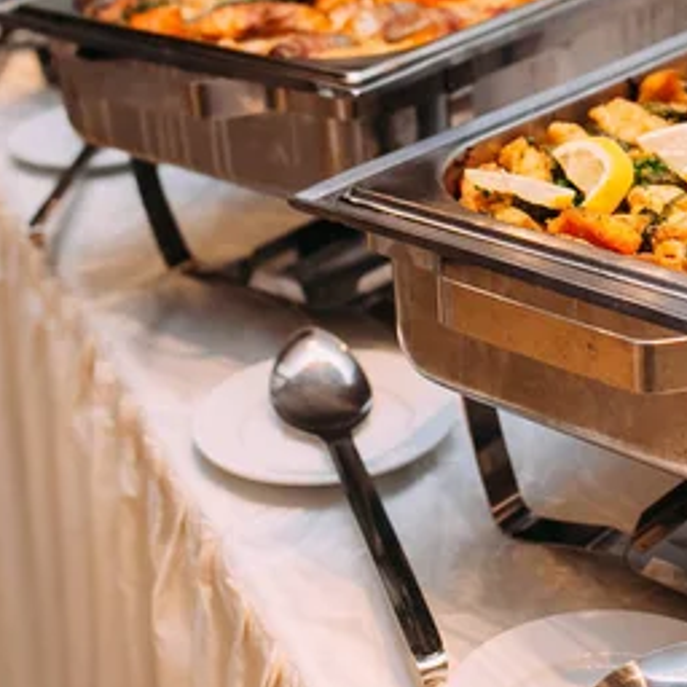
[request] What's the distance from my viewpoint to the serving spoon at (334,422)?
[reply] 143.6 centimeters.
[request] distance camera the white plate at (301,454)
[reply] Approximately 144.0 centimeters.
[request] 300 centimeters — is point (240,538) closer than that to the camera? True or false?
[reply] true
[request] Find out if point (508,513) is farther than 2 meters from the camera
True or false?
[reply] false
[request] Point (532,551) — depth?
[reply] The camera is 137.5 centimeters from point (532,551).
